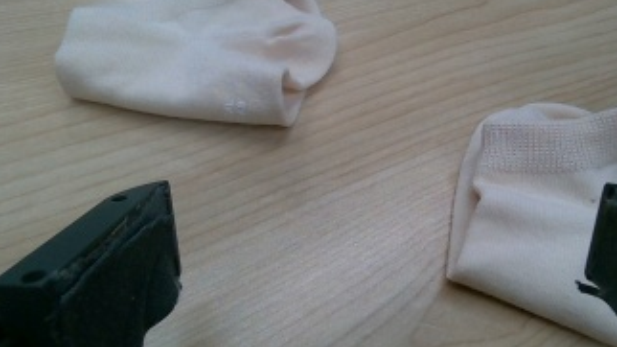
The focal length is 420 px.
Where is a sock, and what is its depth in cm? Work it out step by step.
Location: (213, 52)
Edge pixels: (68, 25), (334, 49)
Apparent size = √((334 − 68)² + (49 − 25)²) = 267 px
Actual size ≈ 9.7 cm
Depth = focal length × actual size / apparent size = 420 × 9.7 / 267 = 15.3 cm
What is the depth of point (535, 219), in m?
0.125
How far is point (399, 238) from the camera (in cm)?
13.5
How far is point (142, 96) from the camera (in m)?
0.143
